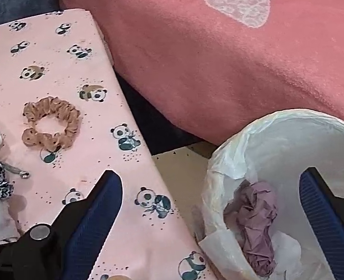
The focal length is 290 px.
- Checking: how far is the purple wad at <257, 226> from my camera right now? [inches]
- 16.5 in
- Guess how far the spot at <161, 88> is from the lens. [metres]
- 0.530 m
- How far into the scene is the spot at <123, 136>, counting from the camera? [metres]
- 0.315 m
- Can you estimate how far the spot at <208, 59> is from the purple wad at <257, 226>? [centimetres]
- 26.5 cm
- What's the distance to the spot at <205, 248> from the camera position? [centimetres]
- 24.4 cm
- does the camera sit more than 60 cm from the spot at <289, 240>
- nope
